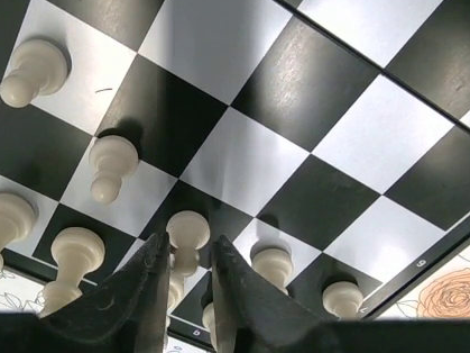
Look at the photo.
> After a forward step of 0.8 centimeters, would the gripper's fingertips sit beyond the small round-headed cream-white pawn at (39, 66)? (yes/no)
no
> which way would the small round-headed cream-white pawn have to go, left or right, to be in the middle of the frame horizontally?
right
